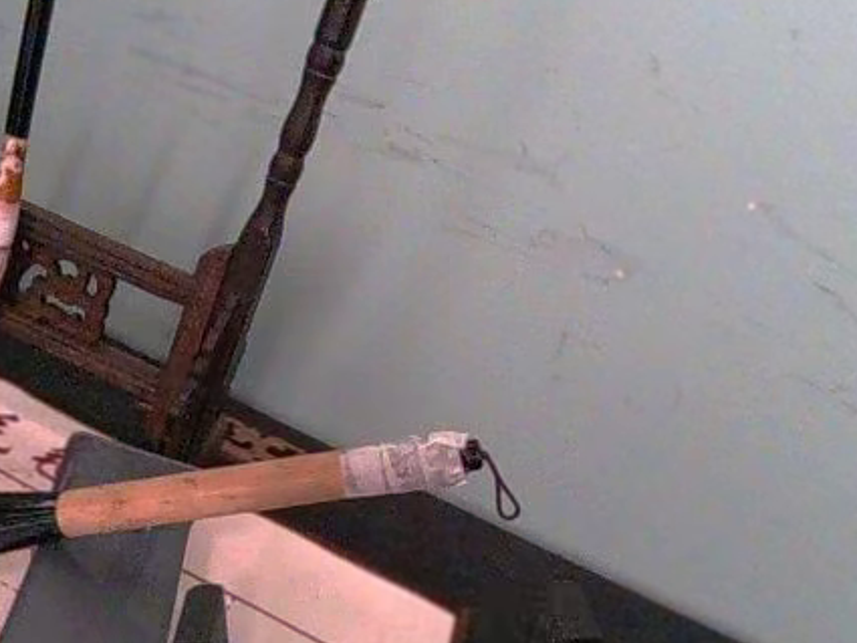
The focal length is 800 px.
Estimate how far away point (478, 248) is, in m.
0.40
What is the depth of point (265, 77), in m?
0.39
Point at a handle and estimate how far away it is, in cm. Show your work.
Position in the image: (408, 466)
Edges: (57, 520), (463, 457)
Span in pixels = sqrt((463 - 57)**2 + (520 - 457)**2) = 411 px
Real span ~ 11.1 cm
Distance = focal length * real span / span in pixels = 800 * 11.1 / 411 = 21.6 cm
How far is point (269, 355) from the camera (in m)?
0.45
